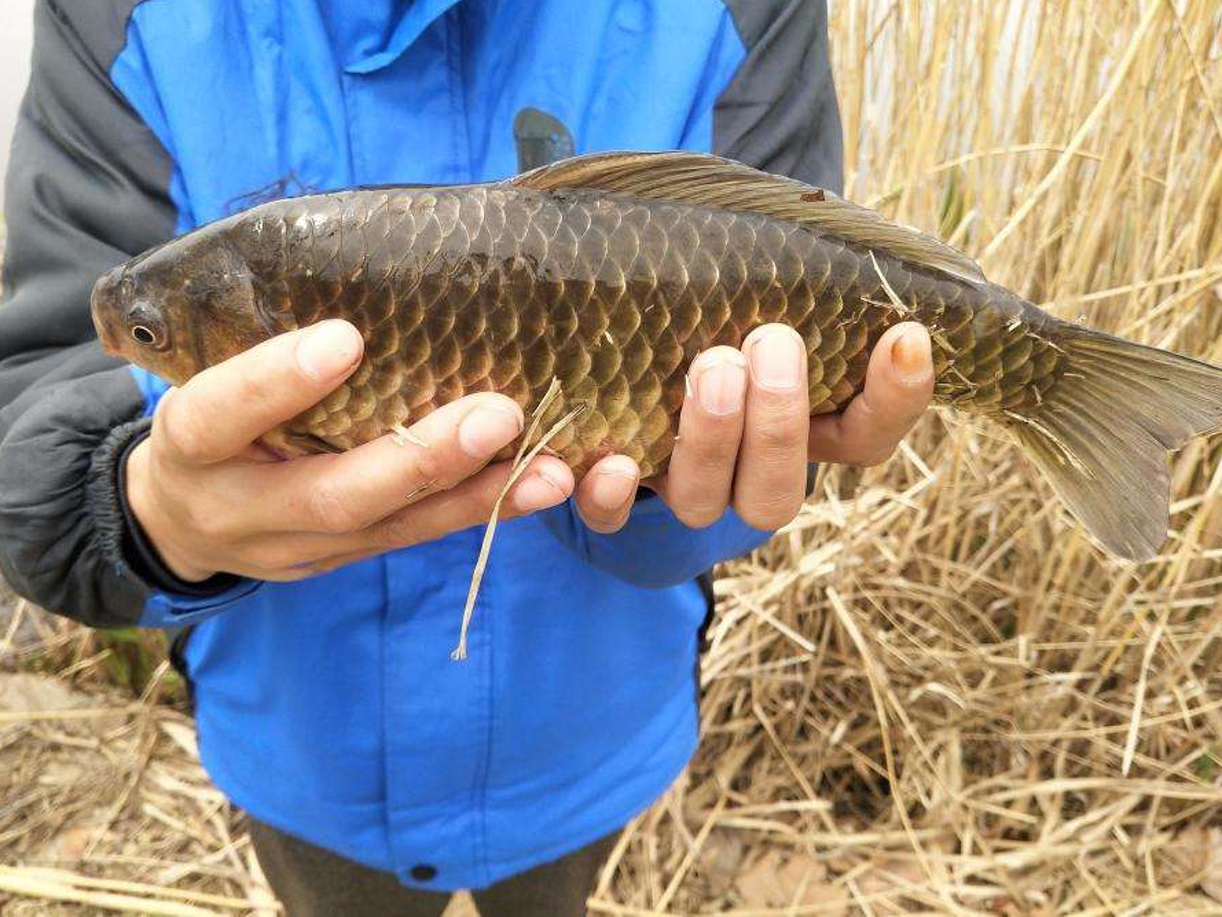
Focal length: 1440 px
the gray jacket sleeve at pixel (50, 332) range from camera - 62.9 cm
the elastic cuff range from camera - 58.6 cm
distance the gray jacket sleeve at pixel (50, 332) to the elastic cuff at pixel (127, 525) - 10.4 cm
